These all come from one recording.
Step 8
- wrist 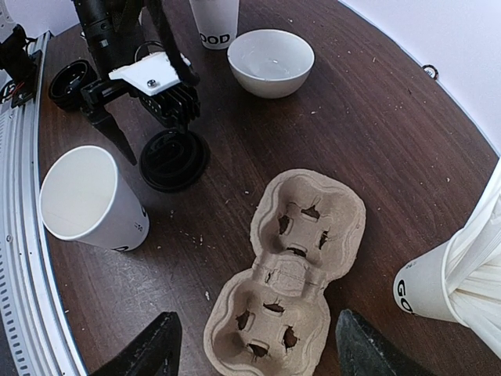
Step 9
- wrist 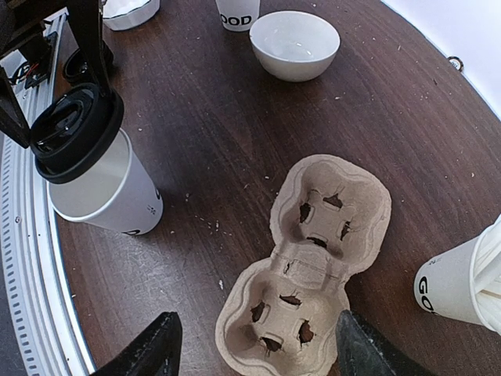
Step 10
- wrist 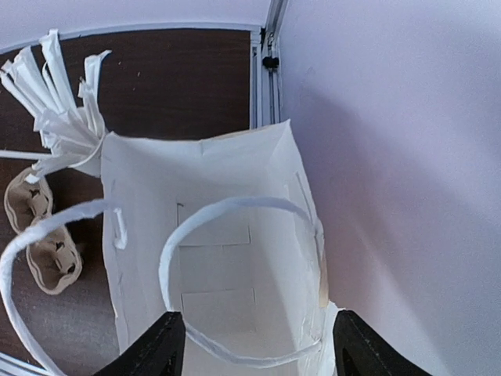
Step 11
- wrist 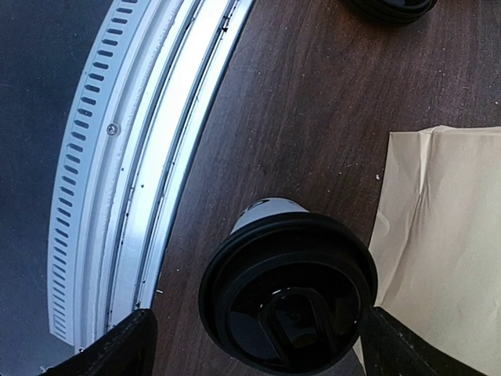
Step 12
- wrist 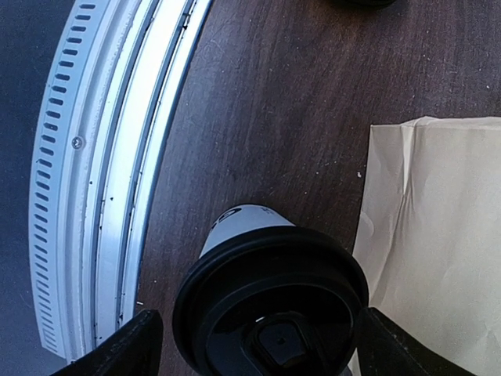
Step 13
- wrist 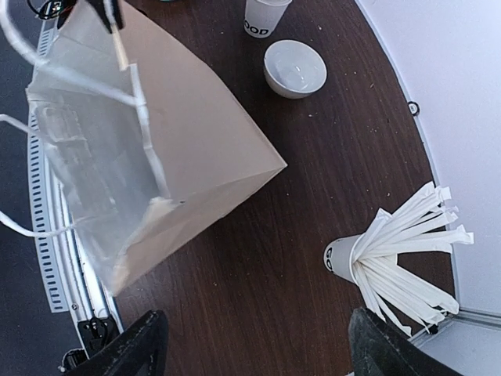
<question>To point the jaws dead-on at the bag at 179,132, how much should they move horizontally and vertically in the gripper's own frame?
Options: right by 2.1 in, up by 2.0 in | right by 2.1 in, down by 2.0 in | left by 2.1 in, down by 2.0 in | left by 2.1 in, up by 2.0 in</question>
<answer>left by 2.1 in, up by 2.0 in</answer>
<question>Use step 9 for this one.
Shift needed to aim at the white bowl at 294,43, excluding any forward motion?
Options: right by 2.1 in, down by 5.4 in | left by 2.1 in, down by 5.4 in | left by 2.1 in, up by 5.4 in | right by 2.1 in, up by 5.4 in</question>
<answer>right by 2.1 in, up by 5.4 in</answer>
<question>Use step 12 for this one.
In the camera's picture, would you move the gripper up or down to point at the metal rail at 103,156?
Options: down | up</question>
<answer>up</answer>
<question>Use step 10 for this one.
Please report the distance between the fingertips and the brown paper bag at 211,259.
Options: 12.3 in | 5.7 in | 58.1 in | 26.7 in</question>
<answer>12.3 in</answer>
